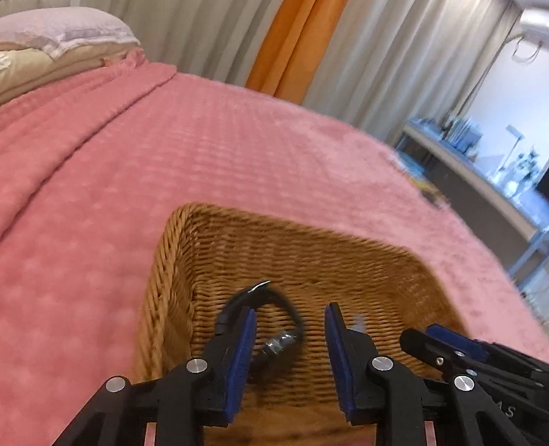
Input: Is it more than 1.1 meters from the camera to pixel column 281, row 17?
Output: Yes.
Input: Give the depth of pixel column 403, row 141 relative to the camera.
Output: 2.05 meters.
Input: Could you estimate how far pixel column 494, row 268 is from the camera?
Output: 0.61 meters.
